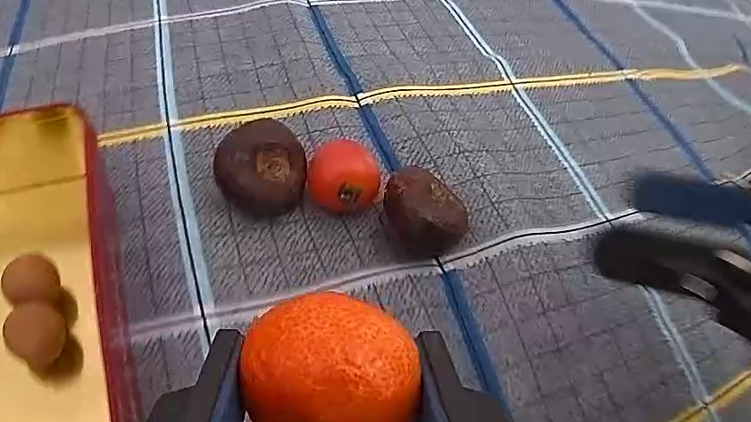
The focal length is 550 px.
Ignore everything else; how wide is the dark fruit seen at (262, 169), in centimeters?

4.0 centimeters

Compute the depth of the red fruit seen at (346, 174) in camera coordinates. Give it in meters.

0.230 meters or so.

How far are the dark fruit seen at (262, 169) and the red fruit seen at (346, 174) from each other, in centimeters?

Around 3.5 centimeters, point to point.

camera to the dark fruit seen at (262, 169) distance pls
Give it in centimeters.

Somewhere near 23.1 centimeters.

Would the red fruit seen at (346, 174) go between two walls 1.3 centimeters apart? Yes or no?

No

